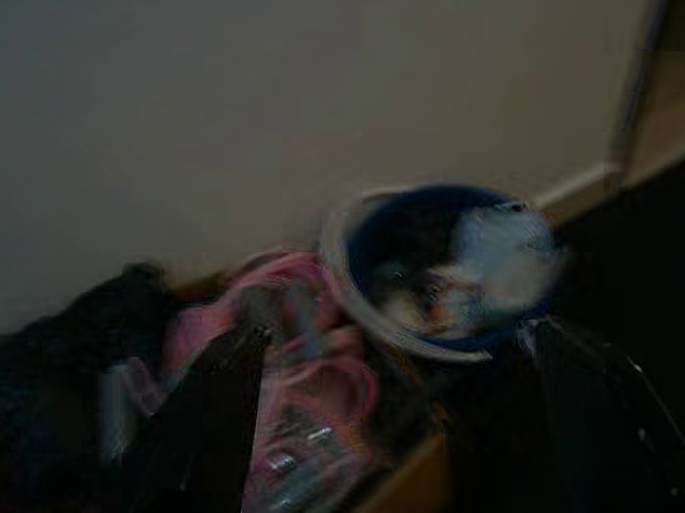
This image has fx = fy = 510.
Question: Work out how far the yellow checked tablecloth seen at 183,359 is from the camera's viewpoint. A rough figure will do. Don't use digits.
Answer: not in the image

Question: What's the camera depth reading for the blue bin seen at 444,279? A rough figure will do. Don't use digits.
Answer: seventy-nine centimetres

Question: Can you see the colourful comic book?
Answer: no

